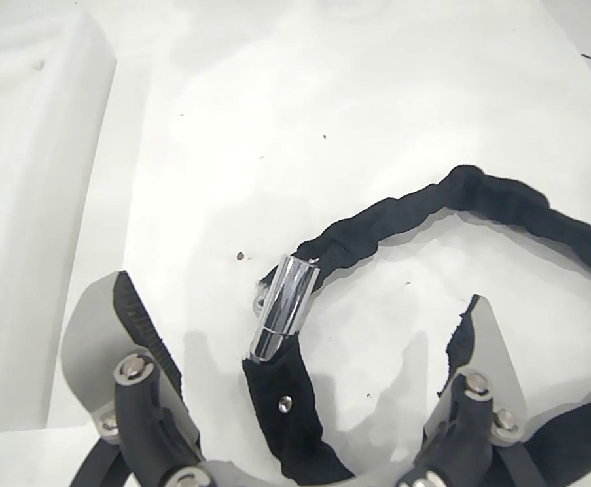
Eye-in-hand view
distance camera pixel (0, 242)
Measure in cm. about 16.9 cm
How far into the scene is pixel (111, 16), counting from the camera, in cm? about 33.7 cm
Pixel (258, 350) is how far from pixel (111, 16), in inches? about 15.0 in
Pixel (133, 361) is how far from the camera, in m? about 0.082 m
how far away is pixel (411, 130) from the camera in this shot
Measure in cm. about 22.7 cm
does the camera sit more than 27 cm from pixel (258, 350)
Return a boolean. false
